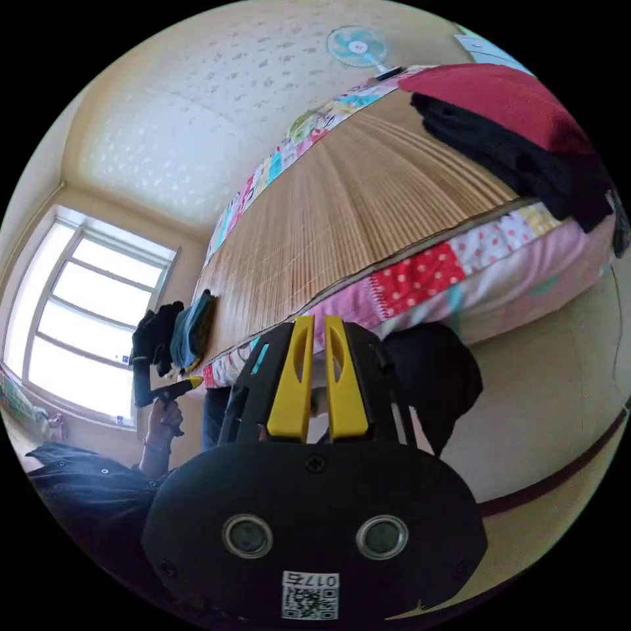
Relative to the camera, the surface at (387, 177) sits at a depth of 24.2 cm.
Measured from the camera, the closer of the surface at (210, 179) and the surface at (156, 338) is the surface at (156, 338).
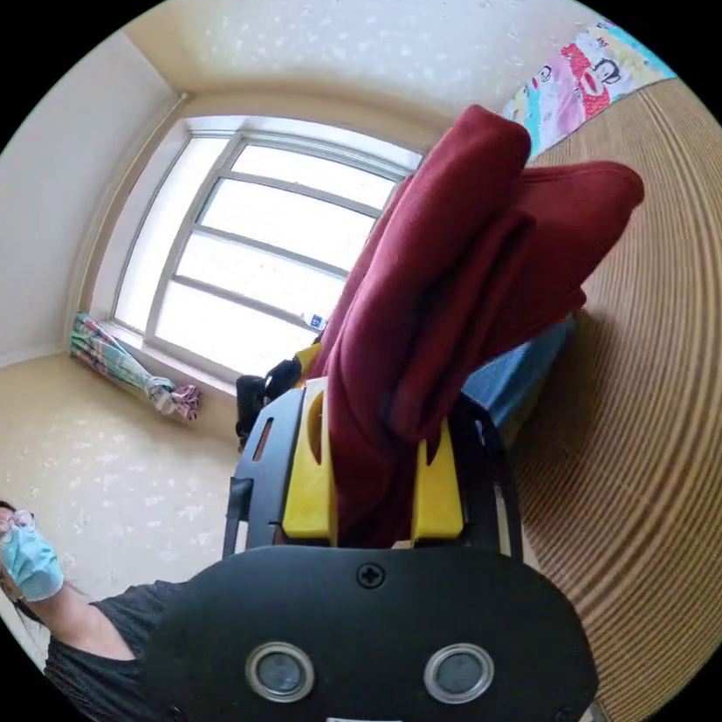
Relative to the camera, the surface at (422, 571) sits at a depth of 3.9 cm.
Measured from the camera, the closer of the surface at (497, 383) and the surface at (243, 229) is the surface at (497, 383).
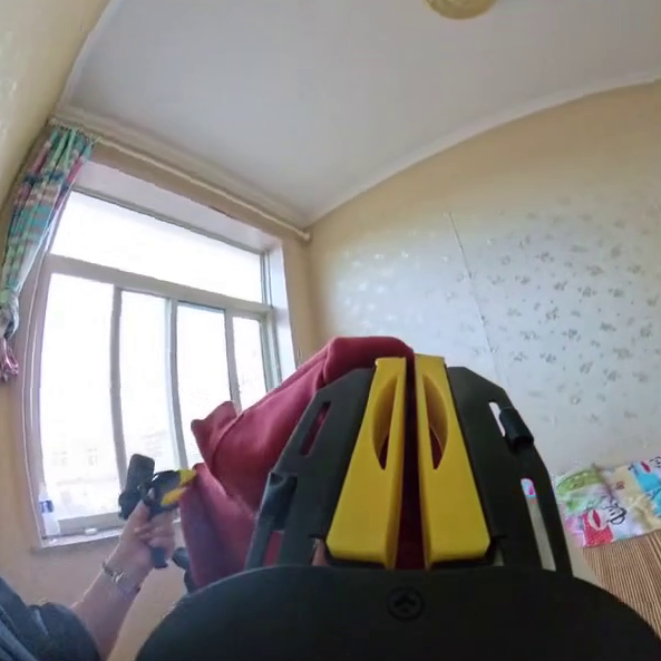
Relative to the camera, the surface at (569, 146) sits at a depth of 136.1 cm.
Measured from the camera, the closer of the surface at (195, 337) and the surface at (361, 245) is the surface at (195, 337).
